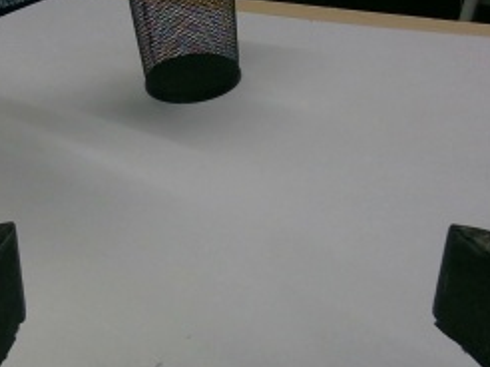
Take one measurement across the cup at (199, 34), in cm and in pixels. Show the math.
True size ≈ 7.4 cm
Endpoints: (138, 38), (236, 32)
Size in the image = √((236 - 138)² + (38 - 32)²) = 98 px
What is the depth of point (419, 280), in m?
0.20
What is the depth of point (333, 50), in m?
0.38
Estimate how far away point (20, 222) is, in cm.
26.4
